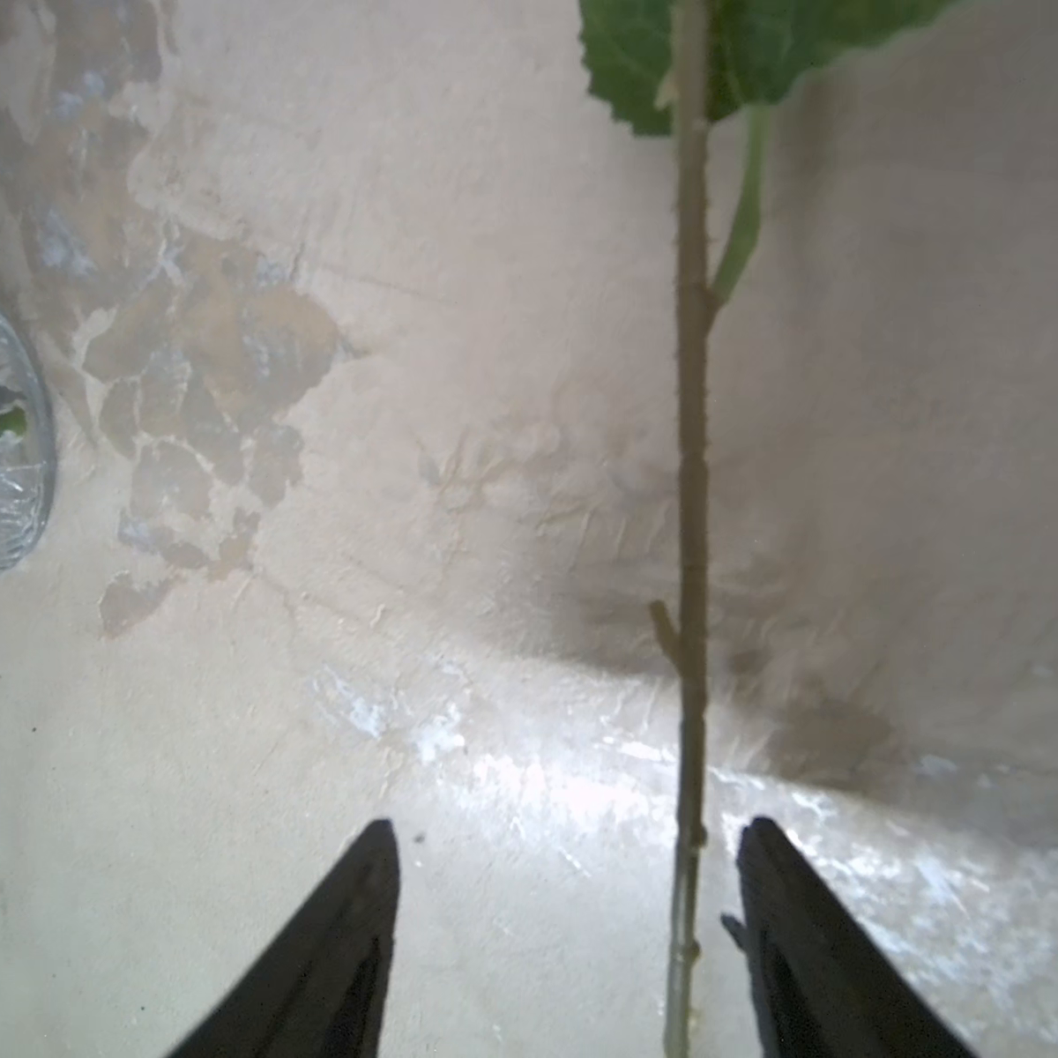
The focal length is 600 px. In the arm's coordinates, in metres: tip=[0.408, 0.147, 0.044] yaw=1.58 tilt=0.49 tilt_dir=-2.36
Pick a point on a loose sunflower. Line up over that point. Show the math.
Loose sunflower: at (693, 458)
Going straight down, the gripper lands at: (621, 774)
Error right in the image ≈ 0.013 m
Error up in the image ≈ 0.060 m
Image right, in the arm's axes = (cos(yaw), sin(yaw)) = (cos(1.58), sin(1.58)) = (-0.009, 1.000)
Image up, in the arm's axes = (-sin(yaw), cos(yaw)) = (-1.000, -0.009)
Move = error right × image right + error up × image up = 0.013 × (-0.009, 1.000) + 0.060 × (-1.000, -0.009) = (-0.060, 0.012) m
Goal = tip + move = (0.408, 0.147) + (-0.060, 0.012) = (0.348, 0.159) m
Length of the move = √((-0.060)² + 0.012²) = 0.061 m
Lined up before moving (within 0.02 m)? 0.061 ≥ 0.02, so no
